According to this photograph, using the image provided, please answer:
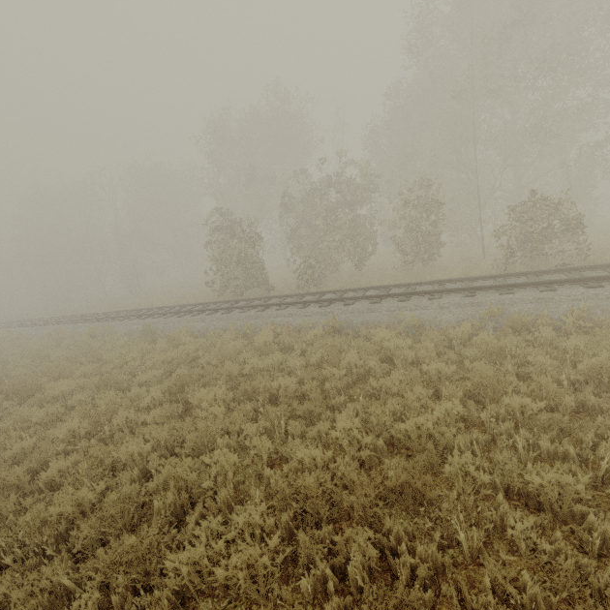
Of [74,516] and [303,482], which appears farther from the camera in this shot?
[74,516]

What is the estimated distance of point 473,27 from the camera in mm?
18119

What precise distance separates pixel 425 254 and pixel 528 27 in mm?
12549

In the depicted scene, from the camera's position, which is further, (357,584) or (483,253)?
(483,253)

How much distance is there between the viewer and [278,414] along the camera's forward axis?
5830 millimetres

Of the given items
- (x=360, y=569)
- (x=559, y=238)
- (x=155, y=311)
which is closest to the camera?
(x=360, y=569)

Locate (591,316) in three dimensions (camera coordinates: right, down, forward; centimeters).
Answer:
(669, 26, 719)

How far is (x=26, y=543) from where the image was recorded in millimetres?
3975

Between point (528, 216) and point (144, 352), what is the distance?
1634 centimetres

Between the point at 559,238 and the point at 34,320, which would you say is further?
the point at 34,320

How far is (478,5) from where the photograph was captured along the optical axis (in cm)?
1713

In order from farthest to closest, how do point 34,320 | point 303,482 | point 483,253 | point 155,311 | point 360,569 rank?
1. point 34,320
2. point 155,311
3. point 483,253
4. point 303,482
5. point 360,569

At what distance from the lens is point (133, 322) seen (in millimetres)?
16869

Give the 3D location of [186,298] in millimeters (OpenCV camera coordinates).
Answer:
(-9503, -516, 24939)

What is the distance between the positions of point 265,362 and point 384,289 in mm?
6799

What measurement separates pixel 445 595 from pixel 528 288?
902cm

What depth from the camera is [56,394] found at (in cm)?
874

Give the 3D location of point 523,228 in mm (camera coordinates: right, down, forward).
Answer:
(9027, -3184, 12713)

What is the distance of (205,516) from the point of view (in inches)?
164

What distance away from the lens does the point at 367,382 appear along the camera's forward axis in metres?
7.06

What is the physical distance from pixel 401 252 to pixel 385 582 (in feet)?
47.4
